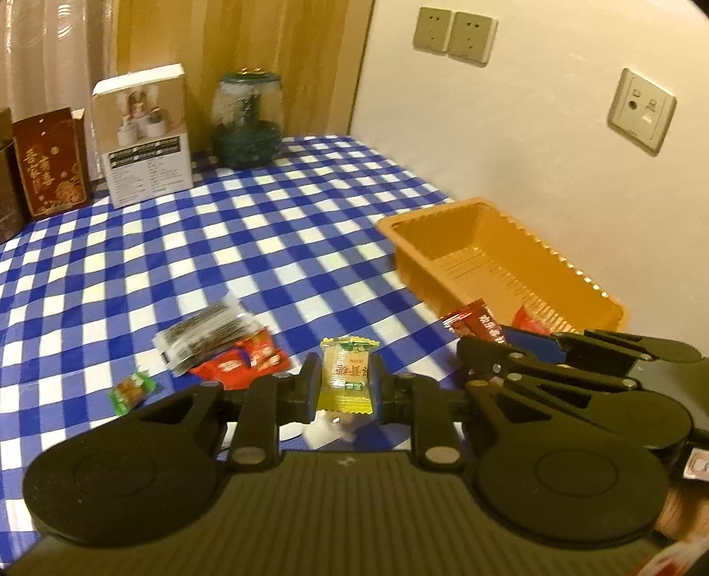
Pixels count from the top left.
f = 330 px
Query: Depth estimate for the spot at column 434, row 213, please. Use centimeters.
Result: The depth is 37.5 centimeters.
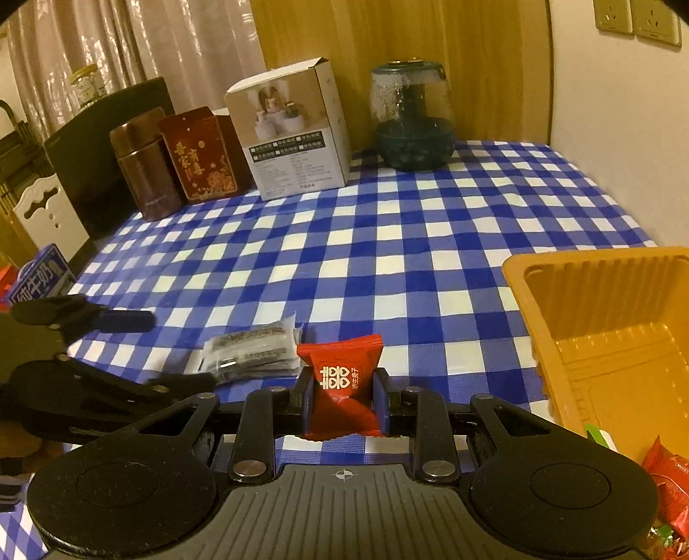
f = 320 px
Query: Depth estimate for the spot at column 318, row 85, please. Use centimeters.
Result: The depth is 34.0 centimeters.
